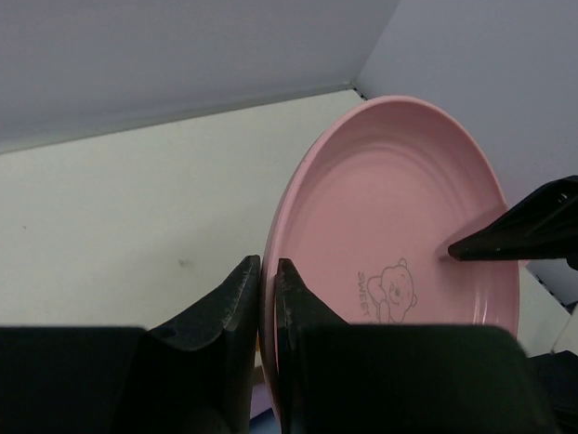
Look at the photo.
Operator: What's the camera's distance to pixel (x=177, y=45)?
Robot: 57.6 centimetres
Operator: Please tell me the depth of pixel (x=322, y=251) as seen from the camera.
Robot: 17.5 centimetres
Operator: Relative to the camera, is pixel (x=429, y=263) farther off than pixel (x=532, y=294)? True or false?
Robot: false
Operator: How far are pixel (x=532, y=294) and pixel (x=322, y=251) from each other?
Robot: 71.8 centimetres
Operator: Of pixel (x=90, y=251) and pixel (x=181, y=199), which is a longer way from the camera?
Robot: pixel (x=181, y=199)
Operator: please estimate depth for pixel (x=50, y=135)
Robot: 53.7 centimetres
